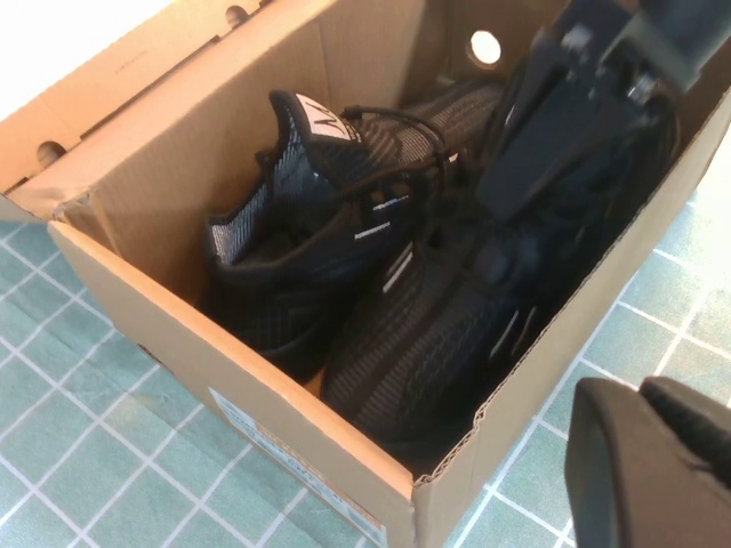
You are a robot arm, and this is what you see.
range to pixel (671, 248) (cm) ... 43.4
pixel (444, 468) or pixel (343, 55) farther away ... pixel (343, 55)
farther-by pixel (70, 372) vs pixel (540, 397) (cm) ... 6.2
